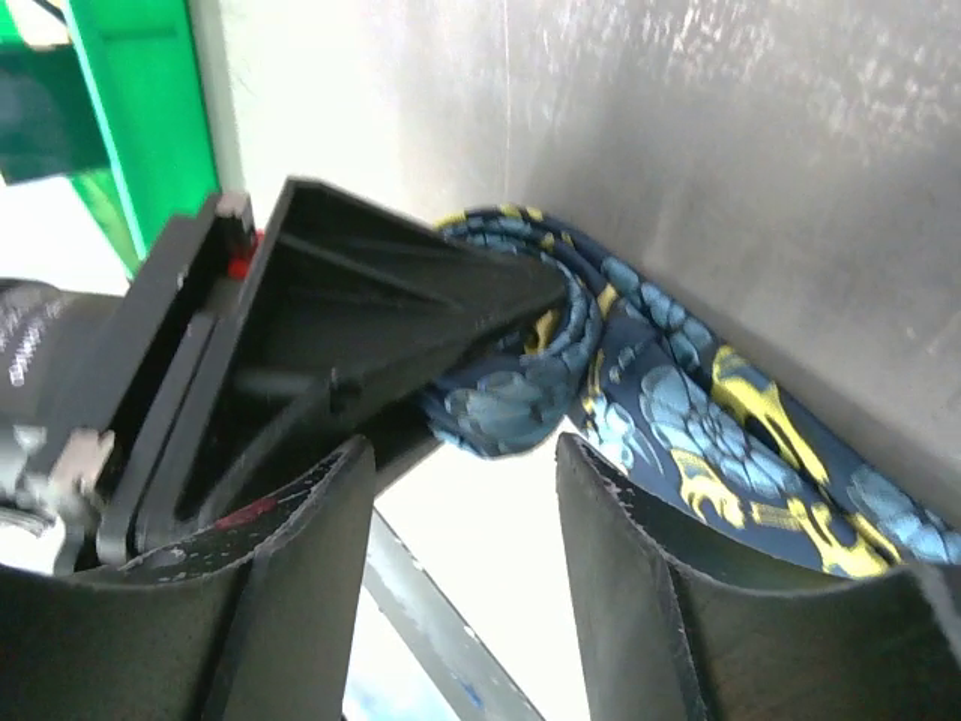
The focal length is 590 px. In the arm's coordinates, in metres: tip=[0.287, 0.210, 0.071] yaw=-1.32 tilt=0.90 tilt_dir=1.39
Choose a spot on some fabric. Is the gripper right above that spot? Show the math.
Fabric: pixel (662, 397)
Spot straight below the gripper: (510, 421)
Error right in the picture ≈ 0.024 m
Error up in the picture ≈ 0.004 m
Picture right, in the arm's axes = (cos(yaw), sin(yaw)) = (cos(-1.32), sin(-1.32)) = (0.248, -0.969)
Picture up, in the arm's axes = (-sin(yaw), cos(yaw)) = (0.969, 0.248)
Move = error right * picture right + error up * picture up = 0.024 * (0.248, -0.969) + 0.004 * (0.969, 0.248) = (0.010, -0.022) m
New position = tip + move = (0.287, 0.210) + (0.010, -0.022) = (0.297, 0.188) m
Distance to move = sqrt(0.010^2 + (-0.022)^2) = 0.024 m
Lined up (within 0.02 m)? 0.024 >= 0.02, so no
